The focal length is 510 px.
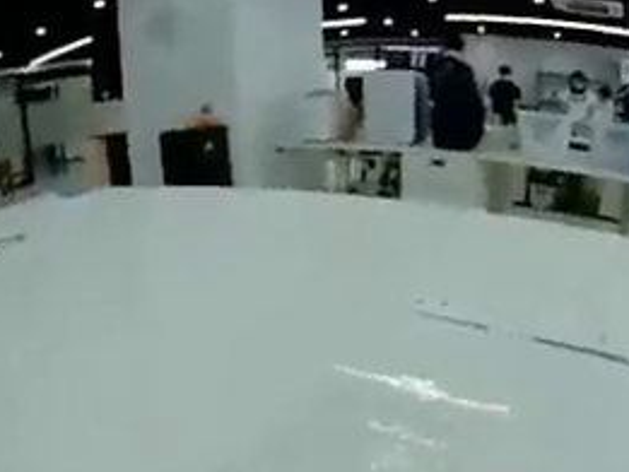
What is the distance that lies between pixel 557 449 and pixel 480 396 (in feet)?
0.31

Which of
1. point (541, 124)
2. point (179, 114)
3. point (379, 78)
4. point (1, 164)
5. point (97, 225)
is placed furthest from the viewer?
point (1, 164)

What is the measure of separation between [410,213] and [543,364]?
2.192ft

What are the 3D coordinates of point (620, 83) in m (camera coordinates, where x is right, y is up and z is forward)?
(3.677, 2.061, 5.247)

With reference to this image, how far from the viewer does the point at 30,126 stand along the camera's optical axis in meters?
5.51

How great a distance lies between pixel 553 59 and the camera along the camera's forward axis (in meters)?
5.68

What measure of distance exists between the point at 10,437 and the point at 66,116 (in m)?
6.07

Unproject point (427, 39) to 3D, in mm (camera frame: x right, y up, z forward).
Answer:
(1384, 2489, 5912)

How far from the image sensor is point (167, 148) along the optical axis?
2.94 m

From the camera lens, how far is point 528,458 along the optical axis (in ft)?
1.11

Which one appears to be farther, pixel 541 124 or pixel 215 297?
pixel 541 124

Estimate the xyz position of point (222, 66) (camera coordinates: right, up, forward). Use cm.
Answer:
(-52.6, 103.0, 289.3)

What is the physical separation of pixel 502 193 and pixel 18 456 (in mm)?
2985

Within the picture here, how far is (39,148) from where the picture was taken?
18.244ft

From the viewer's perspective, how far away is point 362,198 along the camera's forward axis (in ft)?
4.13

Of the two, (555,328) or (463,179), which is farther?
(463,179)

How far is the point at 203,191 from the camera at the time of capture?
4.807 feet

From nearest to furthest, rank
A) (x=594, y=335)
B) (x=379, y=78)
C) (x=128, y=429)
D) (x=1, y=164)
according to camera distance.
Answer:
(x=128, y=429), (x=594, y=335), (x=379, y=78), (x=1, y=164)

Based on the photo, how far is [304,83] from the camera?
3392mm

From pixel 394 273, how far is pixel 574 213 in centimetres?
446.0

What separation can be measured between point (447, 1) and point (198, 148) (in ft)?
15.25

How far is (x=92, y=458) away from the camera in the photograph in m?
0.35

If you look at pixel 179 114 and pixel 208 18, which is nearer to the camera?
pixel 208 18
